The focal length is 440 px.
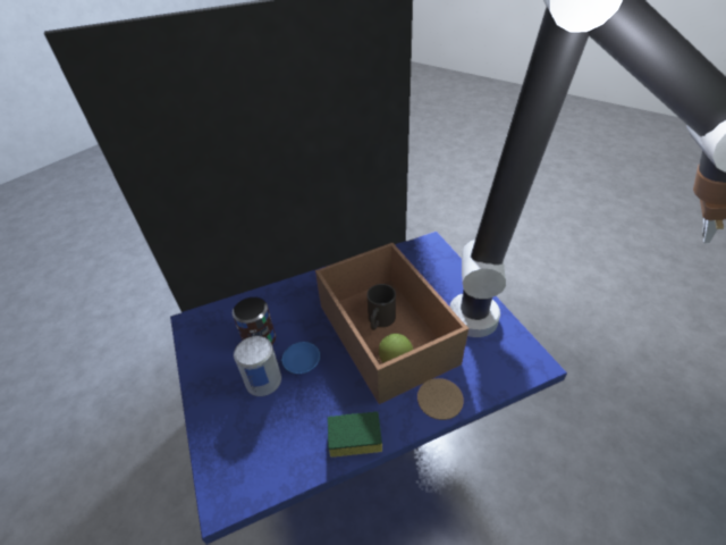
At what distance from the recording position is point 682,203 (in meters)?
2.384

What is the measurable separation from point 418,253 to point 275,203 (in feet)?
1.385

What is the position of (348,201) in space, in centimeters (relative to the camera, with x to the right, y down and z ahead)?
(-4.3, -21.5, 132.6)

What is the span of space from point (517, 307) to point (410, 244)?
891mm

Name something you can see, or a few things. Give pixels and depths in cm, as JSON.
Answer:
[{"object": "mug", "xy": [381, 311], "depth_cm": 97.3}, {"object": "can", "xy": [253, 319], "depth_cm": 90.6}, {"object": "bowl", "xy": [301, 358], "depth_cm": 95.7}]

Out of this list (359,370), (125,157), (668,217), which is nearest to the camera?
(359,370)

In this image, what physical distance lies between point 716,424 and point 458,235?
4.156 feet

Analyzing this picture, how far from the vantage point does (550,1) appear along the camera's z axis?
539 millimetres

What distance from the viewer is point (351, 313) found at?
104.6cm

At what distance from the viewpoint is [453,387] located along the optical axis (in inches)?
34.96

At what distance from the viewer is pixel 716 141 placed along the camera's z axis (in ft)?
1.910

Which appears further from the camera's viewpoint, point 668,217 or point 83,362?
point 668,217

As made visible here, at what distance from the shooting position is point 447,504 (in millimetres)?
1335

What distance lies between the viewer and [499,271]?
2.792 ft

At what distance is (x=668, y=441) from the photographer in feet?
4.746

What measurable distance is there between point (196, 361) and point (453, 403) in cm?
55.8

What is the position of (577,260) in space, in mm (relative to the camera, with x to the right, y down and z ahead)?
(1027, -57, 2095)

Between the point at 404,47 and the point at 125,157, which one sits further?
the point at 404,47
